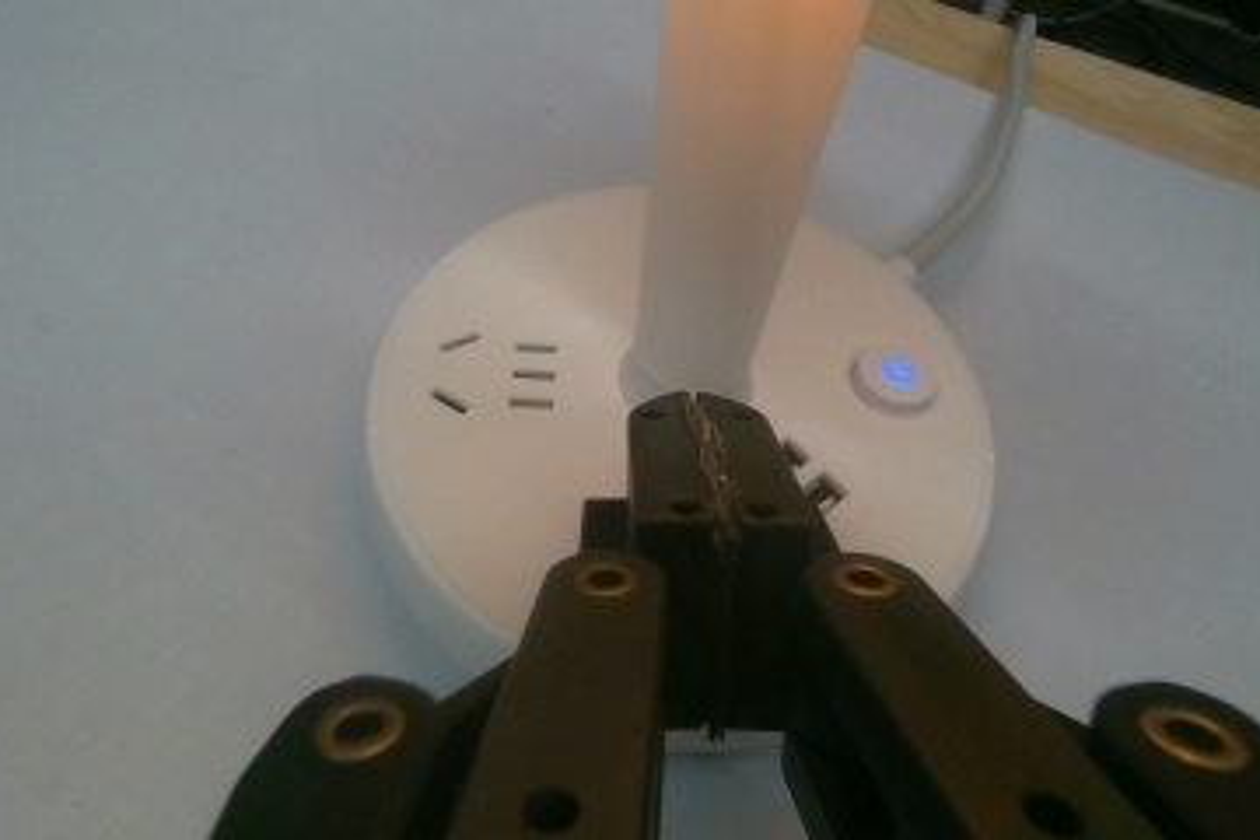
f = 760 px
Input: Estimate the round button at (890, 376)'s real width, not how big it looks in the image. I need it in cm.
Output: 1.6 centimeters
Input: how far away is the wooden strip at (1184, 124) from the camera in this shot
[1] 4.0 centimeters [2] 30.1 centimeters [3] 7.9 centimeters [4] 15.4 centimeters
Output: 2
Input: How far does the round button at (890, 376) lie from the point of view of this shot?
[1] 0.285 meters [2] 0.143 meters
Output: 2
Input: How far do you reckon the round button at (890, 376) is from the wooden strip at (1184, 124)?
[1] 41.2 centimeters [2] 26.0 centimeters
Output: 2
